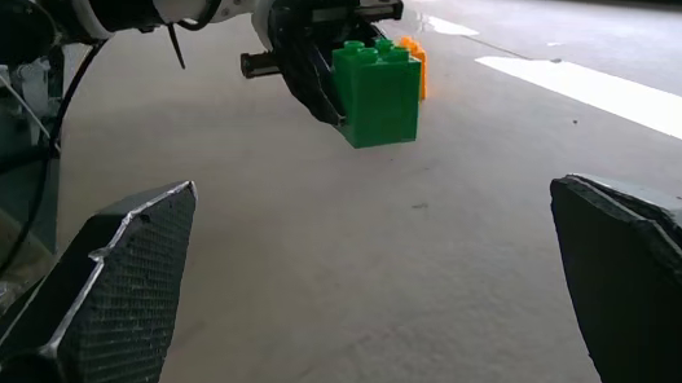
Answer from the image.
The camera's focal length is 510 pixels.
The green cube measures 36 millimeters across.
Along the camera's viewing axis, the green cube is 225 millimeters out.
